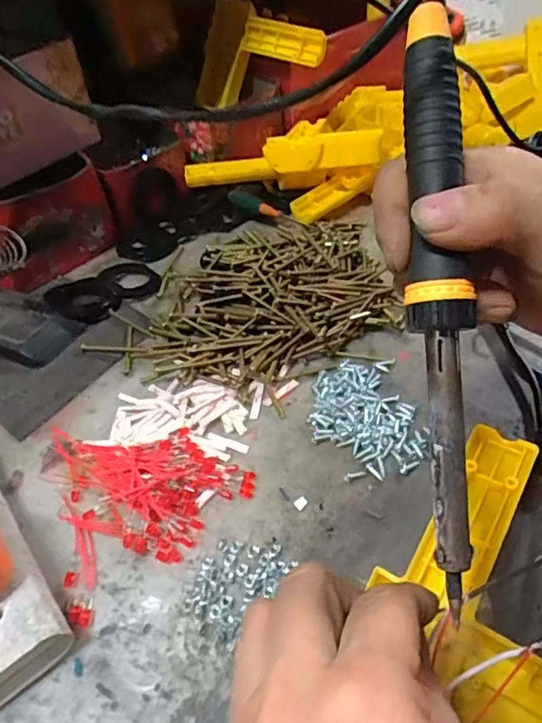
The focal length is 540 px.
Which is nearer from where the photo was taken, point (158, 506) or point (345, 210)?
point (158, 506)

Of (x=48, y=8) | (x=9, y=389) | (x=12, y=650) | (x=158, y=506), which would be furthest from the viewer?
(x=48, y=8)

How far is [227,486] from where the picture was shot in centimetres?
32.3

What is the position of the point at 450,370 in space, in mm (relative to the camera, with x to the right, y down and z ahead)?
(63, 3, 188)

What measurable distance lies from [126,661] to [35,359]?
242 mm

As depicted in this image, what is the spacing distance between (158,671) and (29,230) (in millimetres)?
376

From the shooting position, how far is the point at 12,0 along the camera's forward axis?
0.584 metres

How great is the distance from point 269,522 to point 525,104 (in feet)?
1.878

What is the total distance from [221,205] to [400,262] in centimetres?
40.8

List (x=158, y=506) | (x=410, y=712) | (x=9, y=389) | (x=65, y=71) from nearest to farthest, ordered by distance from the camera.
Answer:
(x=410, y=712)
(x=158, y=506)
(x=9, y=389)
(x=65, y=71)

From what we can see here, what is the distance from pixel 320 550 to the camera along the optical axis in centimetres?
29.4

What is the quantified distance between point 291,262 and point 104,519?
9.81 inches

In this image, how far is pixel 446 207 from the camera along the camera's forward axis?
175 millimetres

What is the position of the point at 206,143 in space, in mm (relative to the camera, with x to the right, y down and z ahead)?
(-67, -227, 563)

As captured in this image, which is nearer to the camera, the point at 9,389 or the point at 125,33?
the point at 9,389

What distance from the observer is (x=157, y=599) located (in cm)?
28.1

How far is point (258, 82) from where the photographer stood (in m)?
0.617

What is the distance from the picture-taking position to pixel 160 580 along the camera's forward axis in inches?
11.32

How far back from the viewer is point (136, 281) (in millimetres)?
494

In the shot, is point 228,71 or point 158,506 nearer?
point 158,506

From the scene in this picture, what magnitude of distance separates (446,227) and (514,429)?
217 mm

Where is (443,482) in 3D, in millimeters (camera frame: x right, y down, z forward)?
(61, 43, 188)

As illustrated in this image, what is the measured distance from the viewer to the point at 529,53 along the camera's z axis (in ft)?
2.158
